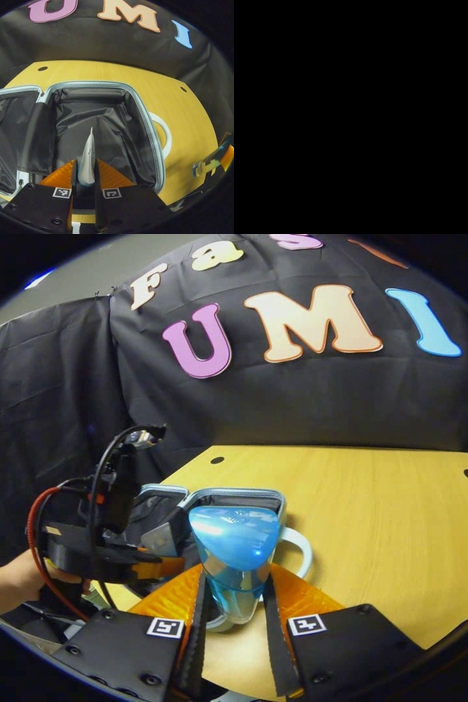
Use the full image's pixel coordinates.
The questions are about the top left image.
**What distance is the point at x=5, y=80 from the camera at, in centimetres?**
36.6

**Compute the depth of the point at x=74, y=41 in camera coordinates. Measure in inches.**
14.3

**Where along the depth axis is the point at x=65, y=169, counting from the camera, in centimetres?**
9.6

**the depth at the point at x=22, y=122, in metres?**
0.157

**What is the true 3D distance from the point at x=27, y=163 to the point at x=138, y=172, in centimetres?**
19.7

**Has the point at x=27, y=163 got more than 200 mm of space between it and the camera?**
no

